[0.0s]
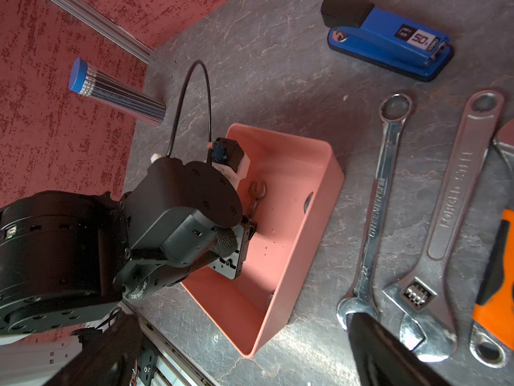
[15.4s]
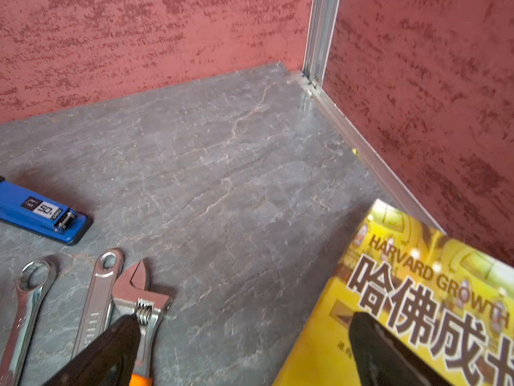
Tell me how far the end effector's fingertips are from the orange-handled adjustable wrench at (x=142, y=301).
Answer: 14.5 centimeters
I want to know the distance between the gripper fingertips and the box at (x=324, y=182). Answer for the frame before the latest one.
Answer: 17.9 centimeters
